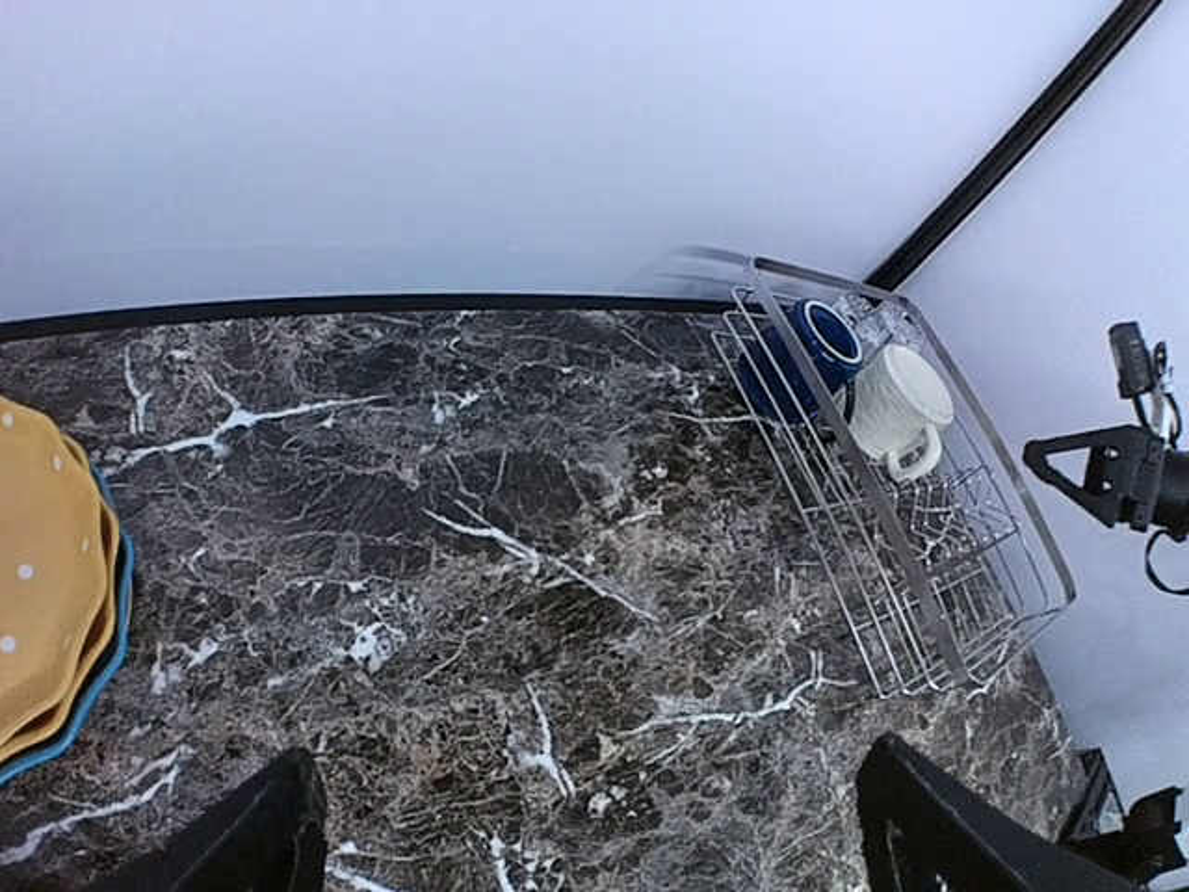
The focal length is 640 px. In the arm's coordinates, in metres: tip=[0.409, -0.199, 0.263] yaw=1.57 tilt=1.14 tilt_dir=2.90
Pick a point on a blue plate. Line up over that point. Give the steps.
Blue plate: at (90, 694)
Spot straight below the gripper: (366, 833)
Gap right in the image ≈ -0.137 m
Gap up in the image ≈ 0.029 m
Image right, in the arm's axes = (cos(yaw), sin(yaw)) = (cos(1.57), sin(1.57)) = (0.001, 1.000)
Image up, in the arm's axes = (-sin(yaw), cos(yaw)) = (-1.000, 0.001)
Move = gap right · image right + gap up · image up = -0.137 · (0.001, 1.000) + 0.029 · (-1.000, 0.001) = (-0.029, -0.137) m
New position = tip + move = (0.409, -0.199) + (-0.029, -0.137) = (0.380, -0.336) m
Distance to move = √((-0.029)² + (-0.137)²) = 0.140 m
Lined up to begin with (within 0.02 m)? 0.140 ≥ 0.02, so no
